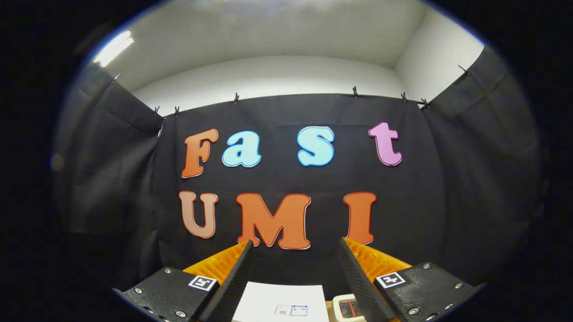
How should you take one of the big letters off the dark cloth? Grip its edge and pull gently.
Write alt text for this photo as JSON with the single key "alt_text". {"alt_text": "Wide-angle view past a gripper of colourful letters spelling Fast UMI on a black cloth backdrop"}
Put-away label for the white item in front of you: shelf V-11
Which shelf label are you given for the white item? The white item should go to shelf V-11.
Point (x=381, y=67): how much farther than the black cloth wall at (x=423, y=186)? About 114.1 centimetres.
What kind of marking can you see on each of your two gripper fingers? Each finger carries a square black-and-white marker, like a printed tracking tag.
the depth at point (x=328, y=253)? Maybe 60.4 centimetres.
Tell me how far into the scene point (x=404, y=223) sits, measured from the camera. About 59.4 centimetres.
